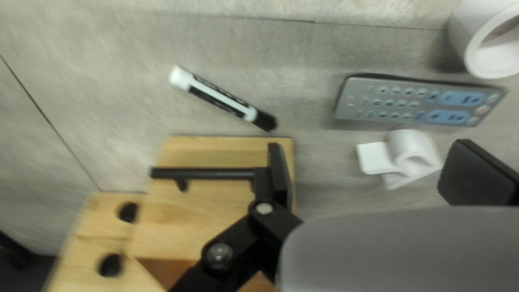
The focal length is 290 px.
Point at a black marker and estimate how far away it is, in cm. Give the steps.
Position in the image: (184, 79)
Edges: (171, 73), (276, 125)
Span in the image = √((276 - 171)² + (125 - 73)²) = 117 px
Physical span ≈ 12.2 cm
Depth = focal length × physical span / span in the image = 290 × 12.2 / 117 = 30.2 cm
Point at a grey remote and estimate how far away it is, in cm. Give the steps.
Position in the image: (388, 99)
Edges: (340, 95), (494, 107)
Span in the image = √((494 - 340)² + (107 - 95)²) = 154 px
Physical span ≈ 15.0 cm
Depth = focal length × physical span / span in the image = 290 × 15.0 / 154 = 28.2 cm
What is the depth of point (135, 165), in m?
0.419
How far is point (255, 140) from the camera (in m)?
0.348
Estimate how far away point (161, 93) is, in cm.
31.5
